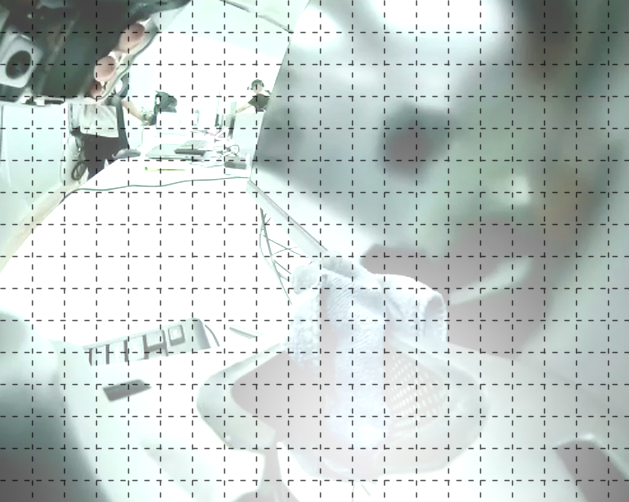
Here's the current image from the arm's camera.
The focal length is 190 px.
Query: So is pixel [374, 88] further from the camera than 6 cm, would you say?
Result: Yep.
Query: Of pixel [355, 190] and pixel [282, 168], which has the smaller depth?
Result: Pixel [355, 190].
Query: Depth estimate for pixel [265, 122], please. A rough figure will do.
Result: 22 cm.
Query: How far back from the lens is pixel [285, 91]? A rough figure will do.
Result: 18 cm.
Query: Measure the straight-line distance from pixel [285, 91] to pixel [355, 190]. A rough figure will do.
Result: 16 cm.
